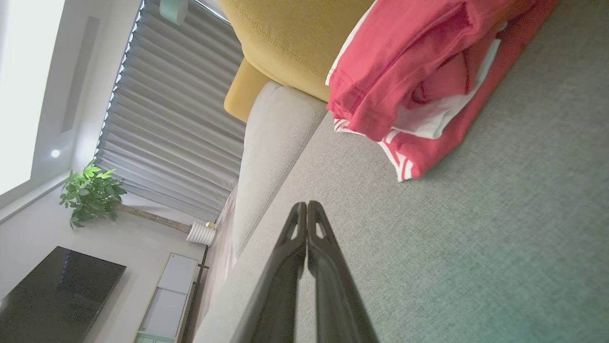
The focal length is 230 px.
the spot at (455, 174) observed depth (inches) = 5.8
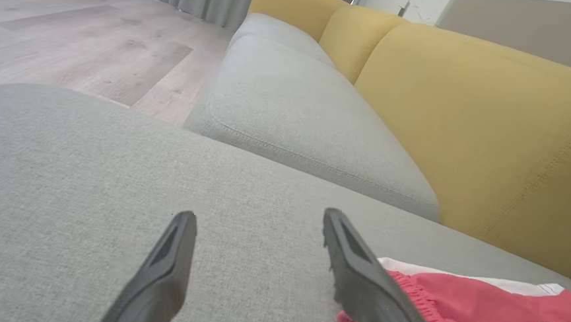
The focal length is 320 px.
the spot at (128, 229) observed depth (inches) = 8.9
